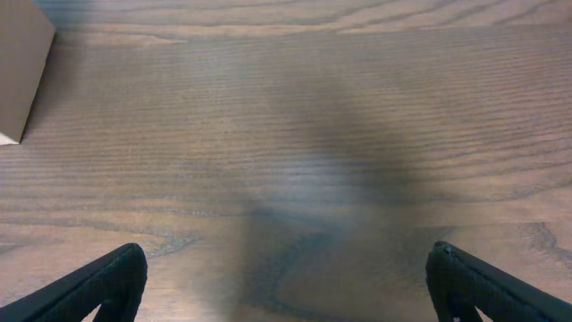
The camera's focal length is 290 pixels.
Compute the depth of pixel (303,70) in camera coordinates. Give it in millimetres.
244

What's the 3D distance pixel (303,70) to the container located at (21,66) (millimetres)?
226

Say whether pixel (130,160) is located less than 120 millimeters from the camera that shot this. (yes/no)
No.

